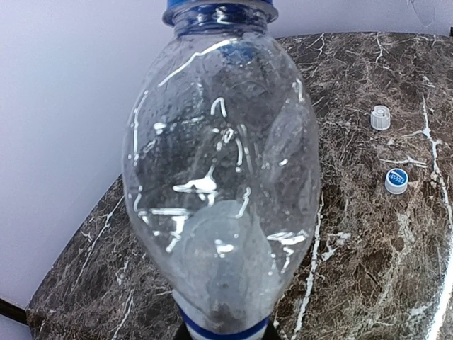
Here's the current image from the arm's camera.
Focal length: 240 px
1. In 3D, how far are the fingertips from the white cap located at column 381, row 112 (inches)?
Around 13.7 inches
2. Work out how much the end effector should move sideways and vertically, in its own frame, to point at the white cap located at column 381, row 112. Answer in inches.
Right 9.3 inches, up 1.7 inches
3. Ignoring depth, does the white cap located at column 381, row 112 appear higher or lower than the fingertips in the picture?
Higher
